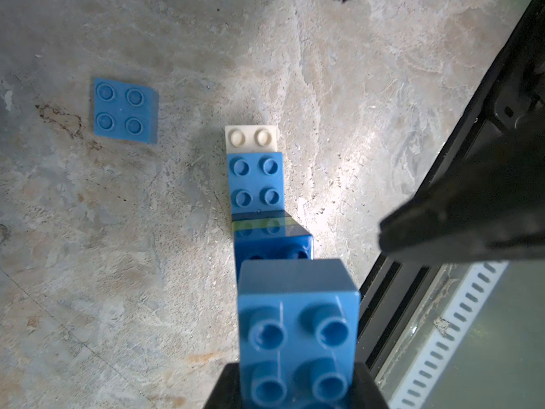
Is distance camera to the spot at pixel x=526, y=314 smaller than 20 cm?
No
Is distance camera to the long blue brick @ x=298, y=335 smaller than 13 cm?
Yes
Is distance camera to the spot at pixel x=279, y=147 smaller than 30 cm?
Yes
